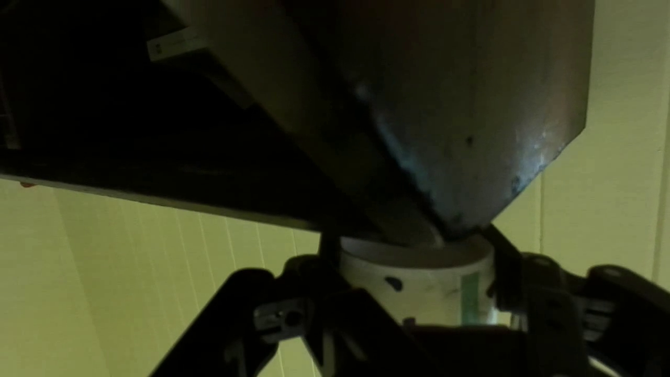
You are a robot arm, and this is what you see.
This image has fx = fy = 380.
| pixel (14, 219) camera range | 109.5 cm |
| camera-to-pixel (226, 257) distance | 70.5 cm |
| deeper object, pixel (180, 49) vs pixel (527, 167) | pixel (180, 49) |
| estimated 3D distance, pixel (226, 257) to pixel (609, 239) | 58.3 cm |
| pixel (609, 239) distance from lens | 32.1 cm |
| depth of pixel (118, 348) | 119.9 cm |
